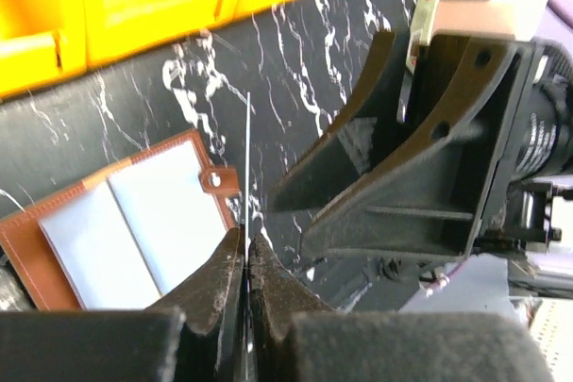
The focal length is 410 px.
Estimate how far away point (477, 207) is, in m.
0.18
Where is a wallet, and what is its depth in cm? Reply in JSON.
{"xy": [110, 240], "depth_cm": 26.0}
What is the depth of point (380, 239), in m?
0.20
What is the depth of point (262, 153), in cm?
36.7
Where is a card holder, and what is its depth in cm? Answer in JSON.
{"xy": [19, 232], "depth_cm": 22.6}
